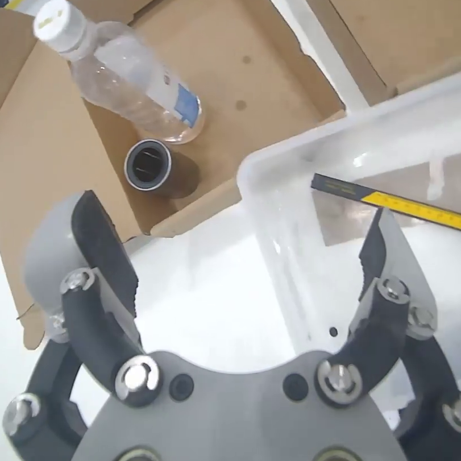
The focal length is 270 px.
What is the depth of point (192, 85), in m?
0.34
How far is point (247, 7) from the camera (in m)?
0.32
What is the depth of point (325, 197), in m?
0.28
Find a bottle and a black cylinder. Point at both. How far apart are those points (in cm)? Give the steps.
Bottle: at (119, 73), depth ~ 19.8 cm
Black cylinder: at (159, 177), depth ~ 25.6 cm
Offset across the image ~ 7.5 cm
Depth offset = 25.6 - 19.8 = 5.8 cm
Straight-line distance = sqrt(offset across the image**2 + depth offset**2) = sqrt(7.5**2 + 5.8**2) = 9.5 cm
